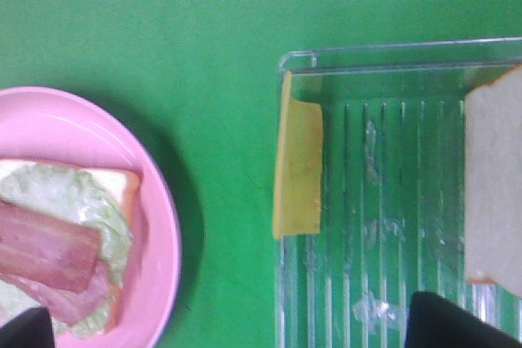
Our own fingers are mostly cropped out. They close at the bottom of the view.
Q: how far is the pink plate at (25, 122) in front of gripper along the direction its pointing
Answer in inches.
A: around 9.4 in
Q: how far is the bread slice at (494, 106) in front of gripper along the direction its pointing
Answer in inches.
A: around 5.4 in
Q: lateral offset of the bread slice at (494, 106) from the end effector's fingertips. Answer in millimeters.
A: right: 139 mm
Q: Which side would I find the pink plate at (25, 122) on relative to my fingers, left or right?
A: left
